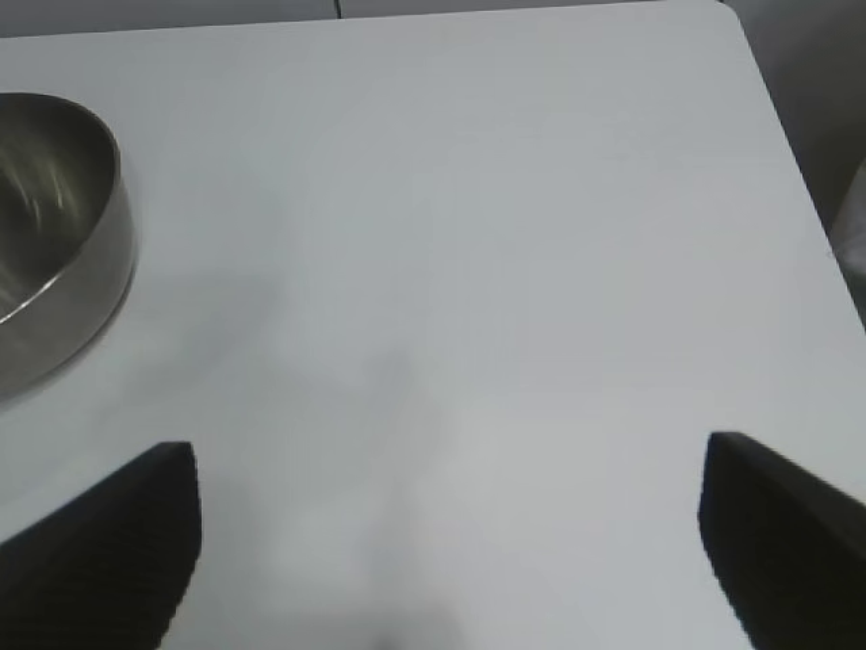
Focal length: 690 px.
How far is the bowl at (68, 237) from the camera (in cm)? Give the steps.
True span: about 15.6 cm
Edges: (67, 100), (67, 359)
Span in the image = 359 - 100 = 259 px
Distance = focal length * true span / span in the image = 690 * 15.6 / 259 = 41.6 cm
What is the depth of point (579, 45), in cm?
58.1
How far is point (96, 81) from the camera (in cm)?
56.8
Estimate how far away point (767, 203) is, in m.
0.462
